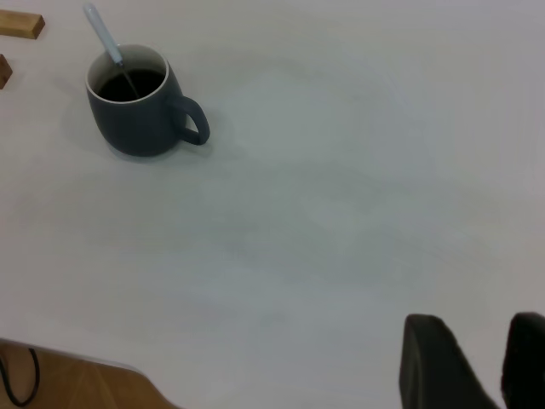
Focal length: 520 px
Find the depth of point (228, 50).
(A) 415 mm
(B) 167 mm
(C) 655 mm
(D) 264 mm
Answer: (C)
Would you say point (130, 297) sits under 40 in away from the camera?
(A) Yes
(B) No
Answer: (A)
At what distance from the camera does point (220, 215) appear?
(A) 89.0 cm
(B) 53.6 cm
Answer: (B)
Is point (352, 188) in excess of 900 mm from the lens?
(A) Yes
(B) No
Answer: (B)
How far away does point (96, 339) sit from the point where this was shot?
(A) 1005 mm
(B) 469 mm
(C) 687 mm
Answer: (B)
